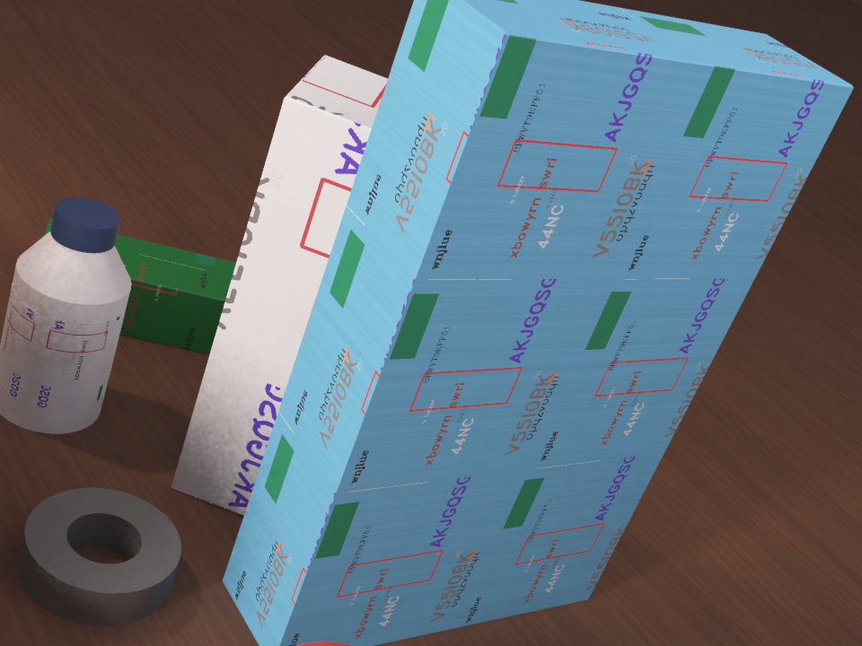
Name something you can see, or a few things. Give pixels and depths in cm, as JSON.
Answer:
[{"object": "bottle", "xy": [64, 321], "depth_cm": 58.1}, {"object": "box", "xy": [517, 310], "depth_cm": 47.7}]

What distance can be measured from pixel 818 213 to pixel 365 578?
963 mm

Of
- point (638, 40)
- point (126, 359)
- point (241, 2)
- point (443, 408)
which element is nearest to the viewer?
point (638, 40)

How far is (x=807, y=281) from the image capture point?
115.3 cm

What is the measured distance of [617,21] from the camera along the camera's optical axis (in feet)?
1.524

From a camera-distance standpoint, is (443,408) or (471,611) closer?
(443,408)

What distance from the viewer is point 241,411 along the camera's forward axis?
58.1cm

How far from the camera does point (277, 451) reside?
0.520 metres

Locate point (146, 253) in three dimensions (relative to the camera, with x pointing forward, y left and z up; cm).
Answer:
(71.7, 16.4, 4.0)

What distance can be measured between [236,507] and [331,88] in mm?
210

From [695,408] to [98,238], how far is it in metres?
0.453

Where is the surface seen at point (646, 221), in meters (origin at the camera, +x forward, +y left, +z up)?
(0.487, -0.084, 0.040)

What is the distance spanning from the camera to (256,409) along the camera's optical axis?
579 millimetres

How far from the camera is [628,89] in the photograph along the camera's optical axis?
0.439m

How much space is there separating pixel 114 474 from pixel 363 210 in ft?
0.726

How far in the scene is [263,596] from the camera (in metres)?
0.533

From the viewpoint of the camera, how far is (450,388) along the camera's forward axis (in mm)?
483

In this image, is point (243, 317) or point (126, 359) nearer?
point (243, 317)
